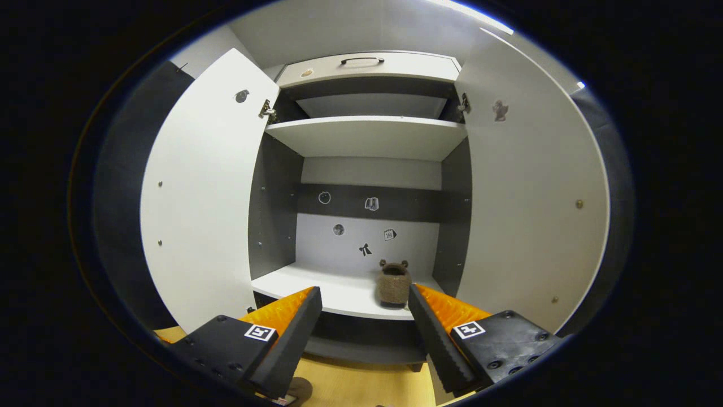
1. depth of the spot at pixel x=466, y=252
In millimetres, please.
326
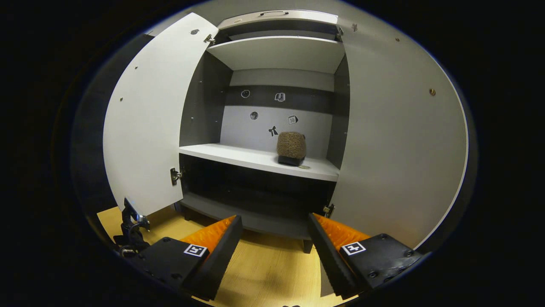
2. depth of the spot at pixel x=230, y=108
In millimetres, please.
582
